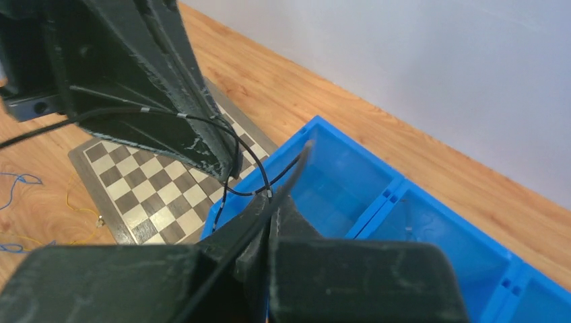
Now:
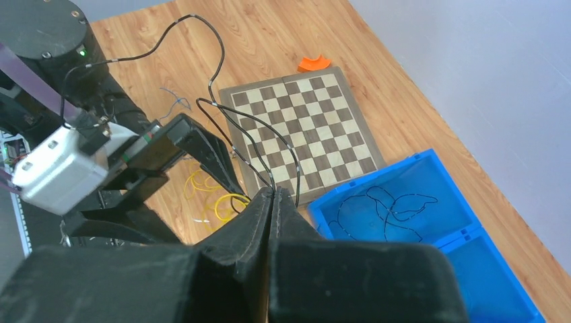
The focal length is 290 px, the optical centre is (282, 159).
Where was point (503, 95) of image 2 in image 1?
[371, 31]
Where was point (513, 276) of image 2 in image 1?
[463, 221]
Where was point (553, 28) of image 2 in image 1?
out of view
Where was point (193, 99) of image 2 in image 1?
[43, 175]
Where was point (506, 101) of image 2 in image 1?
[376, 35]
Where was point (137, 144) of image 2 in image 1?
out of view
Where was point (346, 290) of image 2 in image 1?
on the gripper
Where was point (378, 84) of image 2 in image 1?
[256, 78]
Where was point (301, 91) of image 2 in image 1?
hidden
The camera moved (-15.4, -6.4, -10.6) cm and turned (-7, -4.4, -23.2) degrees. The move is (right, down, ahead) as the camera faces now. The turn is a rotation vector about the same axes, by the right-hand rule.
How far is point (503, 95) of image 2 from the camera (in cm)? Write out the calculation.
Match in image 1: (371, 31)
Lens distortion: small
With the camera's turn undone = (371, 31) rotated by (7, 4.4, 23.2) degrees = (457, 37)
Shift in y = 37 - 95 = -58 px
Pixels from centre = 37 - 159 = -122 px
Depth = (focal length * move down - pixels from centre * move ahead) / shift = (290 * (-6.4) - (-122) * (-10.6)) / (-58) = (-1856 - 1293.2) / (-58) = -3149.2 / (-58) = 54.3 cm
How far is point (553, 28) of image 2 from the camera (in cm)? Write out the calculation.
Match in image 1: out of view, so can't triangulate
Estimated depth ~ 43.8 cm
